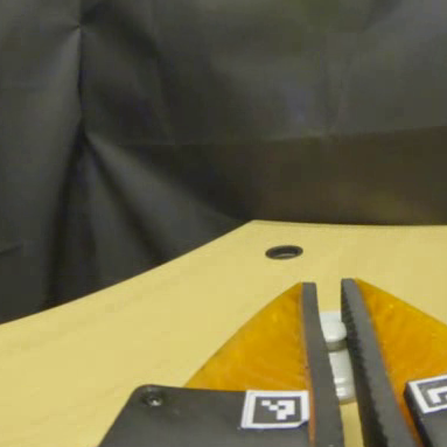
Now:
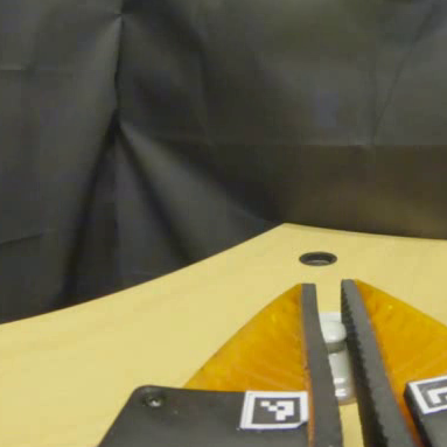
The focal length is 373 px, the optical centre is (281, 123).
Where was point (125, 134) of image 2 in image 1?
[92, 144]
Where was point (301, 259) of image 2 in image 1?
[268, 253]
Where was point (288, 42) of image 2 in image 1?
[240, 40]
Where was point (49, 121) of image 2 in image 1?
[17, 135]
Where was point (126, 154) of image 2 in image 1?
[95, 163]
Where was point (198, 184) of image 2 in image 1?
[167, 187]
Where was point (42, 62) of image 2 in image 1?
[6, 77]
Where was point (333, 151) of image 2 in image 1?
[292, 144]
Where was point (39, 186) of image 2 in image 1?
[13, 198]
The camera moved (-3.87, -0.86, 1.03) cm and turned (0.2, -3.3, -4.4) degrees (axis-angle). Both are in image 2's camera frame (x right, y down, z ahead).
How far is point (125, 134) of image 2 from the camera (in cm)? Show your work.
Match in image 1: (92, 144)
Lens distortion: too large to triangulate
Estimated depth ≈ 85.1 cm
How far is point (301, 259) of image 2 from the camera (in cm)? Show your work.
Match in image 1: (268, 253)
Lens distortion: too large to triangulate
Estimated depth ≈ 57.6 cm
